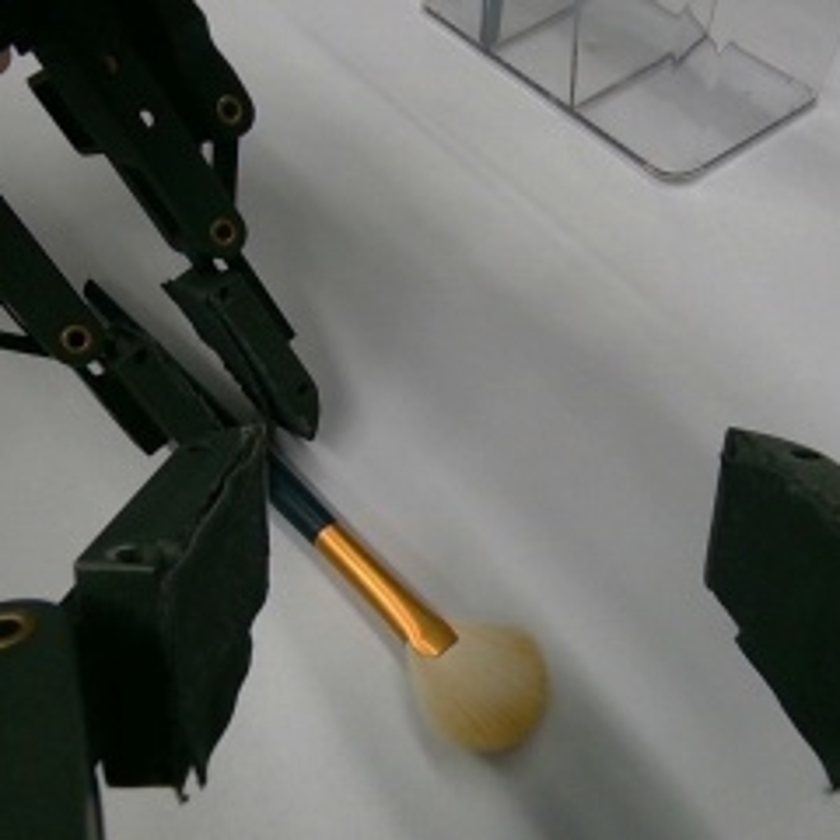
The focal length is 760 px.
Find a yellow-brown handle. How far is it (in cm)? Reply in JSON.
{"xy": [414, 621], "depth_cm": 14.6}
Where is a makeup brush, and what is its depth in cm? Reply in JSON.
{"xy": [474, 663], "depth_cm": 14.1}
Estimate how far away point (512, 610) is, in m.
0.15
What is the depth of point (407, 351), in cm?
18.9
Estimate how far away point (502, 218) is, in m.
0.21
